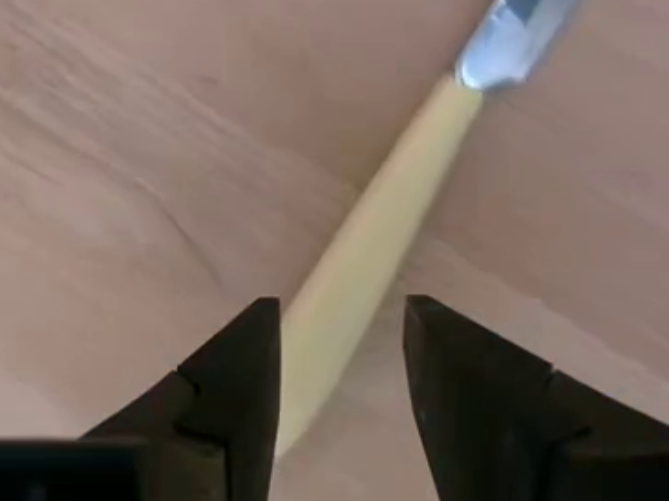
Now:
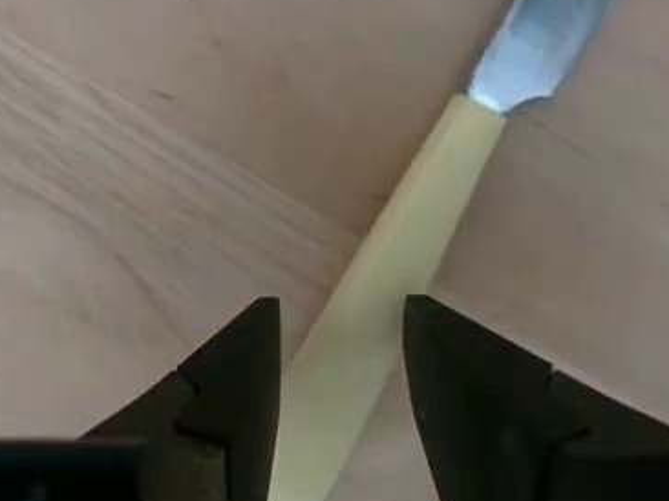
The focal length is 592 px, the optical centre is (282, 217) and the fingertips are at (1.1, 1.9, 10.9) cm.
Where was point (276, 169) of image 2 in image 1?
[298, 140]
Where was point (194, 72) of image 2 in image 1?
[230, 61]
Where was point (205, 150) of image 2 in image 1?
[240, 126]
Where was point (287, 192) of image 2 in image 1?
[306, 159]
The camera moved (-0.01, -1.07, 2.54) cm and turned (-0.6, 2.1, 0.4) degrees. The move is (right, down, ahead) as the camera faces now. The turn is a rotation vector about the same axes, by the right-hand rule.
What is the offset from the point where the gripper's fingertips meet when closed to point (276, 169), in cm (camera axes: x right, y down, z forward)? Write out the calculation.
In image 1: (298, 140)
Lens distortion: small
With the camera's turn undone = (298, 140) rotated by (0.6, -2.1, -0.4) degrees = (276, 134)
Shift in y = 134 - 169 = -35 px
Pixels from centre = 134 - 217 = -83 px
Depth = (focal length · move down - pixels from centre · move ahead) / shift = (592 · (-1.07) - (-83) · 2.54) / (-35) = (-633.44 - (-210.82)) / (-35) = -422.62 / (-35) = 12.1 cm
Right of the camera = (x - centre x) · depth / focal length = (276 - 282) · 12.1 / 592 = -0.1 cm
Down from the camera = (y - centre y) · depth / focal length = (169 - 217) · 12.1 / 592 = -1.0 cm
From the fingertips = (right, down, depth) - fingertips = (-0.1, -1.0, 12.1) - (1.1, 1.9, 10.9) = (-1.2, -2.9, 1.2) cm
If I closed now, would that point be between the fingertips? no
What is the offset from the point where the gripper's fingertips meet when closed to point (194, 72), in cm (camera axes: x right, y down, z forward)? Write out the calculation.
In image 1: (230, 61)
Lens distortion: small
With the camera's turn undone = (230, 61) rotated by (0.6, -2.1, -0.4) degrees = (207, 54)
Shift in y = 54 - 72 = -18 px
Pixels from centre = 54 - 217 = -163 px
Depth = (focal length · move down - pixels from centre · move ahead) / shift = (592 · (-1.07) - (-163) · 2.54) / (-18) = (-633.44 - (-414.02)) / (-18) = -219.42 / (-18) = 12.2 cm
Right of the camera = (x - centre x) · depth / focal length = (194 - 282) · 12.2 / 592 = -1.8 cm
Down from the camera = (y - centre y) · depth / focal length = (72 - 217) · 12.2 / 592 = -3.0 cm
From the fingertips = (right, down, depth) - fingertips = (-1.8, -3.0, 12.2) - (1.1, 1.9, 10.9) = (-2.9, -4.9, 1.3) cm
If I closed now, would that point be between the fingertips? no
